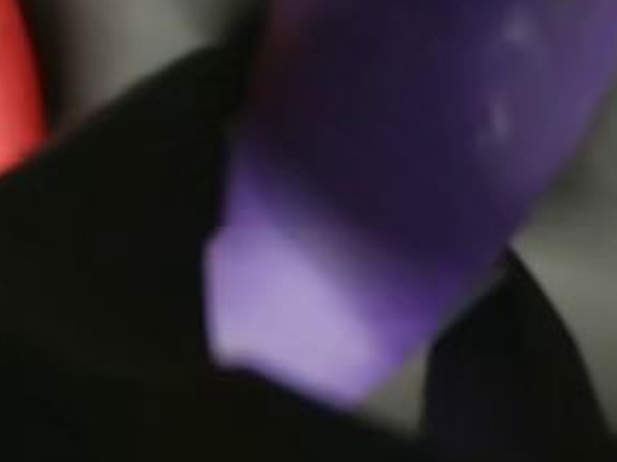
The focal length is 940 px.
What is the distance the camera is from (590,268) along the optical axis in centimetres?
14.1

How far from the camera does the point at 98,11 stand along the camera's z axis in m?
0.121

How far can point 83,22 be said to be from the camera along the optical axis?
123 millimetres

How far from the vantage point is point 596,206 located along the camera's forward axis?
0.130 m

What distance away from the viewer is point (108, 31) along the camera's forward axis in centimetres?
12.3

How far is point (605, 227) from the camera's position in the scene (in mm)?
133
